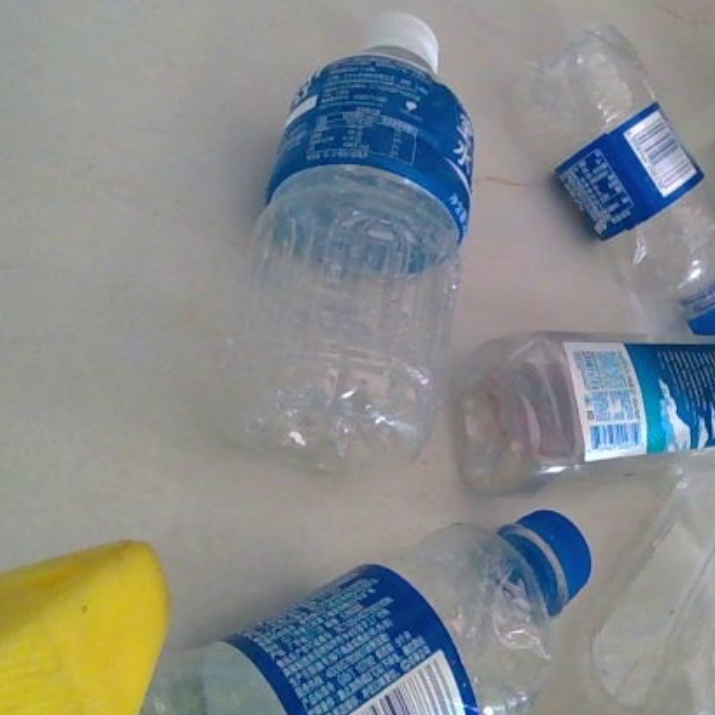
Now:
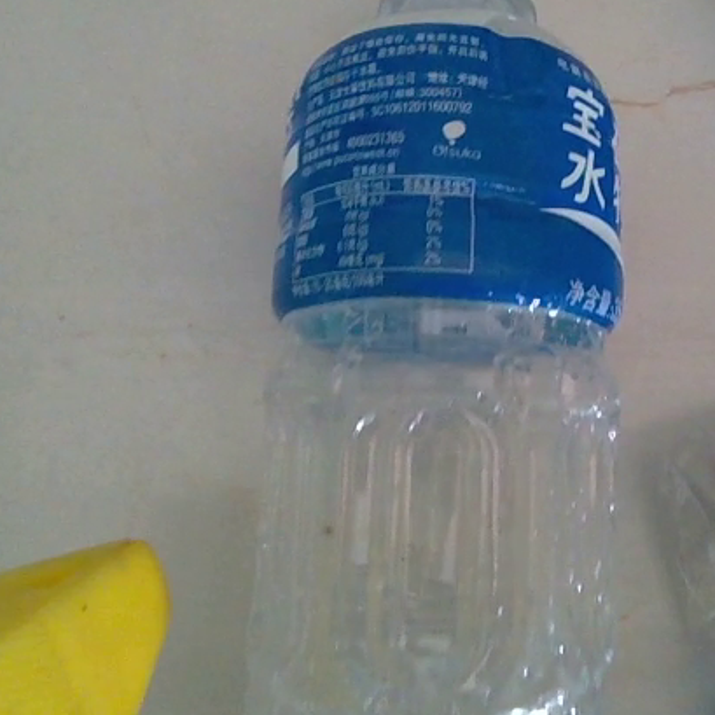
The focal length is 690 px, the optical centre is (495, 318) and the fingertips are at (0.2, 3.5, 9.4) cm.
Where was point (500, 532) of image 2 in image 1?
[403, 303]
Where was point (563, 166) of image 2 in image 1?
[455, 144]
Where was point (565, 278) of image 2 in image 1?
[451, 190]
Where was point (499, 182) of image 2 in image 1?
[428, 135]
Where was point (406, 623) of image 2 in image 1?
[343, 331]
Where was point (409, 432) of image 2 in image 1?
[366, 232]
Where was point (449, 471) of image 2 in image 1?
[382, 254]
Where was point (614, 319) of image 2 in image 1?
[464, 231]
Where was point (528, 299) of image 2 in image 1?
[433, 191]
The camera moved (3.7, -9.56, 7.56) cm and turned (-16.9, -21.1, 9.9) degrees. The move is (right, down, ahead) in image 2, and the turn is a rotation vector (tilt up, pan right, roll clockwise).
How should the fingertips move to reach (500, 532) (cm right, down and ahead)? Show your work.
Match in image 1: (403, 303)
Lens distortion: small
With the camera's turn undone = (403, 303) rotated by (16.9, 21.1, -9.9) degrees = (643, 83)
Disparity in y = 83 − 532 = -449 px
Pixels from centre = 83 − 318 = -235 px
Depth = (focal length × move down − pixels from centre × move ahead) ÷ disparity = (690 × (-9.56) − (-235) × 7.56) ÷ (-449) = (-6596.4 − (-1776.6)) ÷ (-449) = -4819.8 ÷ (-449) = 10.7 cm
Right of the camera = (x − centre x) × depth ÷ focal length = (500 − 495) × 10.7 ÷ 690 = 0.1 cm
Down from the camera = (y − centre y) × depth ÷ focal length = (532 − 318) × 10.7 ÷ 690 = 3.3 cm
From the fingertips = (right, down, depth) − fingertips = (0.1, 3.3, 10.7) − (0.2, 3.5, 9.4) = (-0.1, -0.2, 1.3) cm
If I closed now, would that point be between the fingertips? maybe
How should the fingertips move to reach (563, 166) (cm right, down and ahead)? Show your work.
Match in image 1: (455, 144)
Lens distortion: small
With the camera's turn undone = (455, 144) rotated by (16.9, 21.1, -9.9) degrees = (673, -125)
Disparity in y = -125 − 166 = -291 px
Pixels from centre = -125 − 318 = -443 px
Depth = (focal length × move down − pixels from centre × move ahead) ÷ disparity = (690 × (-9.56) − (-443) × 7.56) ÷ (-291) = (-6596.4 − (-3349.08)) ÷ (-291) = -3247.32 ÷ (-291) = 11.2 cm
Right of the camera = (x − centre x) × depth ÷ focal length = (563 − 495) × 11.2 ÷ 690 = 1.1 cm
Down from the camera = (y − centre y) × depth ÷ focal length = (166 − 318) × 11.2 ÷ 690 = -2.5 cm
From the fingertips = (right, down, depth) − fingertips = (1.1, -2.5, 11.2) − (0.2, 3.5, 9.4) = (0.9, -6.0, 1.8) cm
If I closed now, would that point be between the fingertips? no
